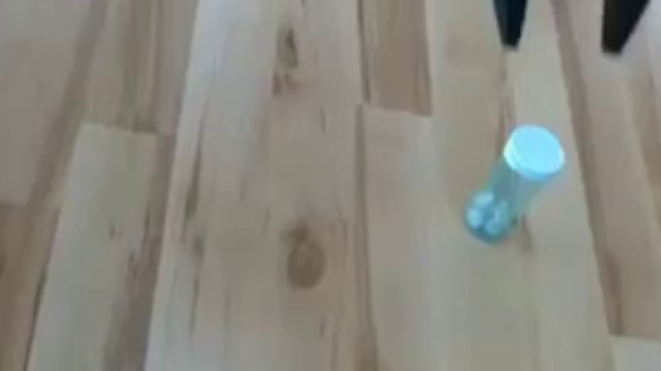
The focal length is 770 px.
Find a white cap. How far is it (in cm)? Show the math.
Pixel: (536, 153)
Edge pixels: (510, 141), (561, 166)
Size in pixels = √((561 - 510)² + (166 - 141)²) = 57 px
Real size ≈ 2.6 cm
Depth = focal length · real size / size in pixels = 770 · 2.6 / 57 = 35.1 cm
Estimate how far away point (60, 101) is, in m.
0.360
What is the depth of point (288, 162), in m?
0.380
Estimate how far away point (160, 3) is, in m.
0.405
